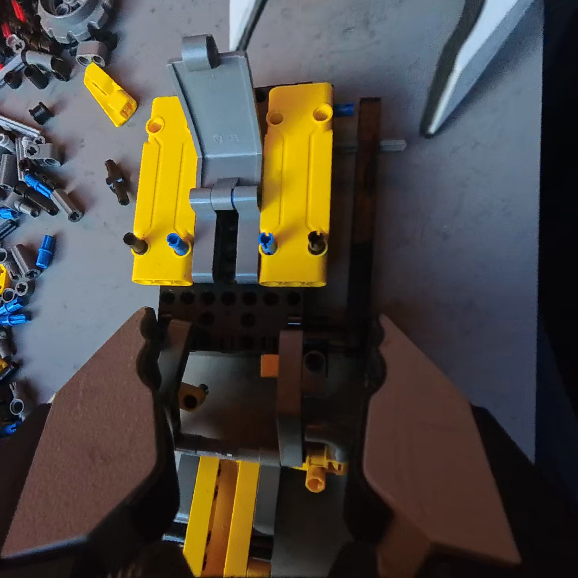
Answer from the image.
- what is distance of the point at (490, 450) to the camera
Round it.
- That's 8 cm.
- When you look at this photo, can you tell me which of the two, the point at (148, 85) or the point at (336, 176), is positioned farther away from the camera that took it?
- The more distant is the point at (148, 85).
- Less than 7 cm between the lens and the point at (248, 304)?
- Nope.
- Quick one: depth of the point at (337, 83)? Round it.
- The depth is 19 cm.
- Tell me which of the point at (407, 250) and the point at (128, 525) sits nearer to the lens.
- Looks like the point at (128, 525).
- How far off is the point at (407, 250) from the point at (248, 304)? Round it.
- They're about 7 cm apart.
